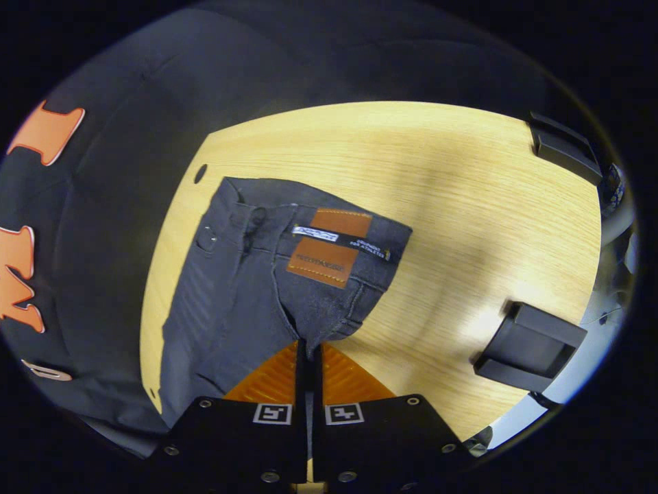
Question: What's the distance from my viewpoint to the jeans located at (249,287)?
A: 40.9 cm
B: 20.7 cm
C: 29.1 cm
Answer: B: 20.7 cm

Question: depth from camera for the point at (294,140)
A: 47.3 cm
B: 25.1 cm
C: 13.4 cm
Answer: B: 25.1 cm

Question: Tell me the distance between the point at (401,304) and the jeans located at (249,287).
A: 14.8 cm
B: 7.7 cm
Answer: A: 14.8 cm

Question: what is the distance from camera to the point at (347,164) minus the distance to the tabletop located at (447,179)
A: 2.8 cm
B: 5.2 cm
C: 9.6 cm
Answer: B: 5.2 cm

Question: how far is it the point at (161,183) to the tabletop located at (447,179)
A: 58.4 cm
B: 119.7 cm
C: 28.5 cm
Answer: A: 58.4 cm

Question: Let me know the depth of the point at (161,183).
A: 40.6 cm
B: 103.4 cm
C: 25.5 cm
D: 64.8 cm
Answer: A: 40.6 cm

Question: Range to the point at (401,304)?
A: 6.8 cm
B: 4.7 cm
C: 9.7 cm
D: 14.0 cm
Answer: D: 14.0 cm

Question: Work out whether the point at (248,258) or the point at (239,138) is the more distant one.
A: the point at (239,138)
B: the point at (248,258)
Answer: A: the point at (239,138)

